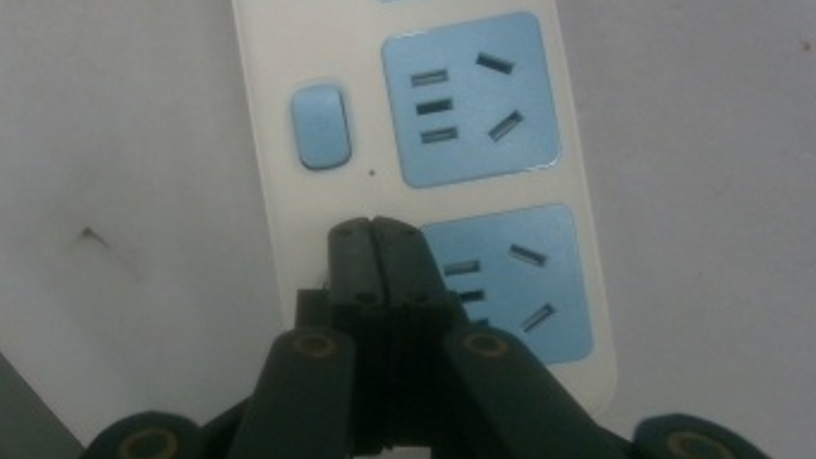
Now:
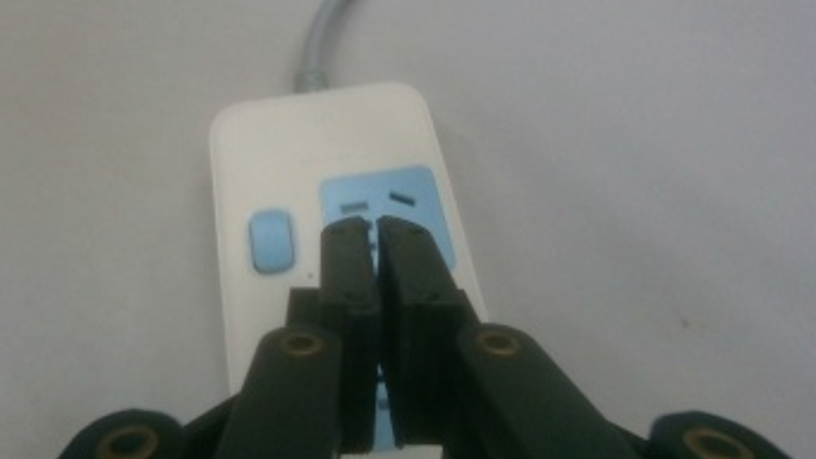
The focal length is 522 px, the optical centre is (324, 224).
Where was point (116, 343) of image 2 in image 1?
[126, 88]
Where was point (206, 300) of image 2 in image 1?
[221, 35]
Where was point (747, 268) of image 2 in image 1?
out of view
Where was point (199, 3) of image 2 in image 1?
out of view
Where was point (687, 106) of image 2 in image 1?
out of view
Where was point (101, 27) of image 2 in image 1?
out of view
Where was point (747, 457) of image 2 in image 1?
on the gripper
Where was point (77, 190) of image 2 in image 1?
out of view
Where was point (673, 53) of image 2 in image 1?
out of view
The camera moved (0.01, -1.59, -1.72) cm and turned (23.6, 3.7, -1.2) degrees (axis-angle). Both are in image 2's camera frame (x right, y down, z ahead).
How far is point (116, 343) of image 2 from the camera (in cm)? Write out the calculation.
In image 1: (126, 88)
Lens distortion: small
Corrected for the turn = (126, 88) rotated by (-23.6, -3.7, 1.2) degrees = (92, 302)
Disparity in y = 302 - 343 = -41 px
Pixels from centre = 302 - 224 = 78 px
Depth = (focal length × move down - pixels from centre × move ahead) / disparity = (522 × (-1.59) - 78 × (-1.72)) / (-41) = (-829.98 - (-134.16)) / (-41) = -695.82 / (-41) = 17.0 cm
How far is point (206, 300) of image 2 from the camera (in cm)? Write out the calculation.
In image 1: (221, 35)
Lens distortion: small
Corrected for the turn = (221, 35) rotated by (-23.6, -3.7, 1.2) degrees = (194, 254)
Disparity in y = 254 - 300 = -46 px
Pixels from centre = 254 - 224 = 30 px
Depth = (focal length × move down - pixels from centre × move ahead) / disparity = (522 × (-1.59) - 30 × (-1.72)) / (-46) = (-829.98 - (-51.6)) / (-46) = -778.38 / (-46) = 16.9 cm
